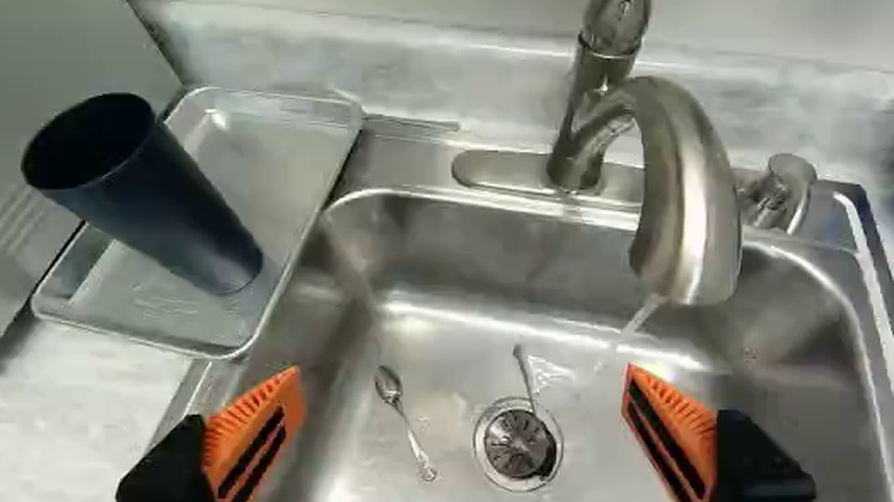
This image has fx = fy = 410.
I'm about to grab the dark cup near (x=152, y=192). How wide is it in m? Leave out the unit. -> 0.083
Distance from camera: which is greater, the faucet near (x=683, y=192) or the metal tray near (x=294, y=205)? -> metal tray
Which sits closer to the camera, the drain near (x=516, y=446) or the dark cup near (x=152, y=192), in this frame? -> dark cup
